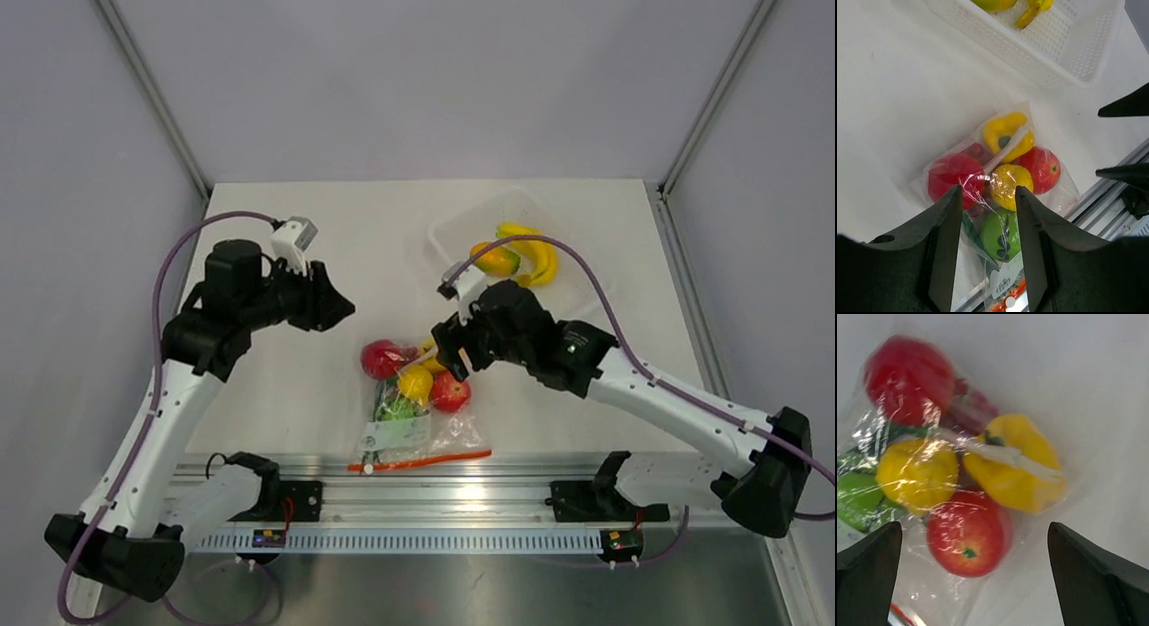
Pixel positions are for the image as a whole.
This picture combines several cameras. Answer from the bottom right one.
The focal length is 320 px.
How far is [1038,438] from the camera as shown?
0.265 meters

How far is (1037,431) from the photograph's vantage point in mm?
270

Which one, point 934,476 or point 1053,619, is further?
point 1053,619

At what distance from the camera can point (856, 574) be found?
9.1 centimetres

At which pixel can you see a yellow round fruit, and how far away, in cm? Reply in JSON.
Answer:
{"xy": [916, 474], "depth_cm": 25.3}

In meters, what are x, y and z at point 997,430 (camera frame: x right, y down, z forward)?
(0.004, -0.033, 0.275)

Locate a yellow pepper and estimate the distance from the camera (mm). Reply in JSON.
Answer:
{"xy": [1019, 472], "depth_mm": 251}

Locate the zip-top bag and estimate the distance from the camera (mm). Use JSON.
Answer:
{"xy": [945, 604], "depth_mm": 326}

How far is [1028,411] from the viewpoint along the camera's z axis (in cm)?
34.9

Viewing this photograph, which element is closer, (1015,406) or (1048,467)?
(1048,467)

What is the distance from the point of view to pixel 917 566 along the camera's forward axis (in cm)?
33.1

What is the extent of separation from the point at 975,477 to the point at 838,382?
8.14 inches

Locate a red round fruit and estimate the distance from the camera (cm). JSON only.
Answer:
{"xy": [912, 377], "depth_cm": 25.4}

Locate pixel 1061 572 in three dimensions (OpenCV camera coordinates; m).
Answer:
(0.027, 0.040, 0.127)

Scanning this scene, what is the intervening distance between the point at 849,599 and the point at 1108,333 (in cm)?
36.6

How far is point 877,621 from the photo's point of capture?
0.109 meters

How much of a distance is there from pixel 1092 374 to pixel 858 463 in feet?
0.833

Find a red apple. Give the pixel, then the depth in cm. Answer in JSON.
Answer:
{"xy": [967, 534], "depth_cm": 26.0}

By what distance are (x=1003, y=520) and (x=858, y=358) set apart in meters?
0.247

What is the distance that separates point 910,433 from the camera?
267 mm

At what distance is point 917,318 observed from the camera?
36.3 centimetres

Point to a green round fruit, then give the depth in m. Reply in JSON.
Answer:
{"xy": [848, 496], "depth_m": 0.261}

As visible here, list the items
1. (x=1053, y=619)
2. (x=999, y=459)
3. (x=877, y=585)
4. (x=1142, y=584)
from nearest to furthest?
(x=1142, y=584) → (x=877, y=585) → (x=999, y=459) → (x=1053, y=619)
